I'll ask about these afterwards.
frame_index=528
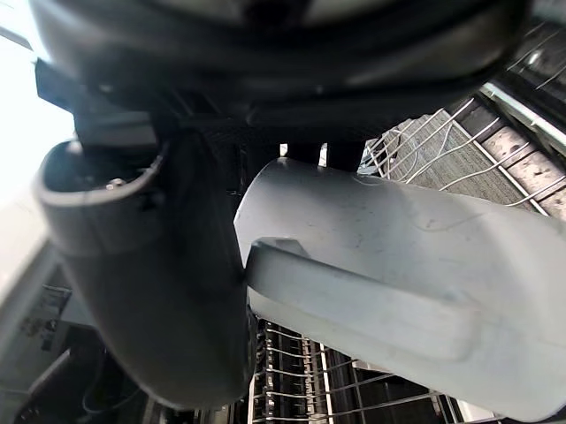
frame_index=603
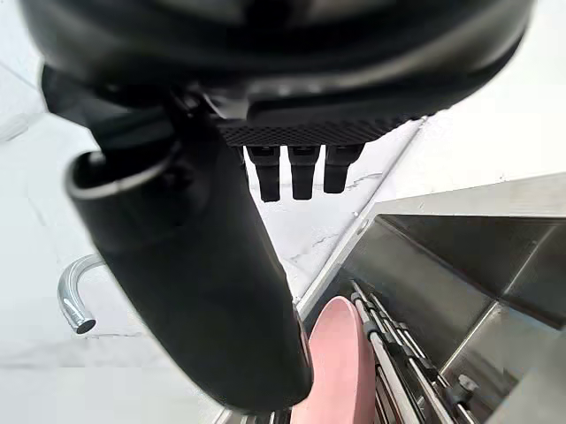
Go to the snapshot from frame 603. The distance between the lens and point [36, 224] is 43.3 cm.
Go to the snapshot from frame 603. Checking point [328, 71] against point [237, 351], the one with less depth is point [328, 71].
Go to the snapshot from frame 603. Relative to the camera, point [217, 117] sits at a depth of 5.9 cm.
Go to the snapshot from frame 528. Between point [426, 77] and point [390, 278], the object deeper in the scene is point [390, 278].
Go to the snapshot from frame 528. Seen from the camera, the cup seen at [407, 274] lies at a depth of 7.2 cm.
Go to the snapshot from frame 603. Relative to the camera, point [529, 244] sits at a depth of 12.7 cm.
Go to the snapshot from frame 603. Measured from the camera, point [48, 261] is 43.8 cm away.
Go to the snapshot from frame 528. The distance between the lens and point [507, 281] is 6.7 cm.
